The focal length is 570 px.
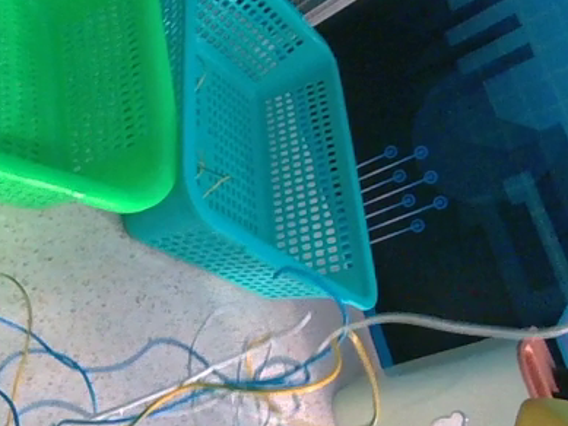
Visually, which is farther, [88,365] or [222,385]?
[222,385]

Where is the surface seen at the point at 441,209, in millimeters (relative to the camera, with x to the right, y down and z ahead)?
(208, -5, 776)

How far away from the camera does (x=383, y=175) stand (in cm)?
82.0

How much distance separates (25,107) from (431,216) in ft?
1.796

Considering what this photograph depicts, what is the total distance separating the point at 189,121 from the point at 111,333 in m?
0.162

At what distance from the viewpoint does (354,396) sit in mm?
603

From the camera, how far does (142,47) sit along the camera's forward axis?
1.342 feet

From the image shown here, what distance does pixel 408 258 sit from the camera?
79.6cm

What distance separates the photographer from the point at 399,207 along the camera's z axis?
805 millimetres

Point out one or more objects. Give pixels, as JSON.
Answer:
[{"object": "cables", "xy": [206, 390]}]

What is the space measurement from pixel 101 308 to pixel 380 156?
52.0 cm

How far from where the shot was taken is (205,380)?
46.3cm

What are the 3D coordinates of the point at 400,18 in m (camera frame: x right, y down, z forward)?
(0.162, -0.273, 0.814)

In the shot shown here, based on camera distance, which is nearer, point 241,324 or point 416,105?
point 241,324

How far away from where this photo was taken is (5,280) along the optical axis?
0.346m

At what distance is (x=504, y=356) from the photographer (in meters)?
0.528

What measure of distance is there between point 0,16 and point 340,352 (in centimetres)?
48.7

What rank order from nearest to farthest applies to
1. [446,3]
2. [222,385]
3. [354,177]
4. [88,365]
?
[88,365]
[222,385]
[354,177]
[446,3]
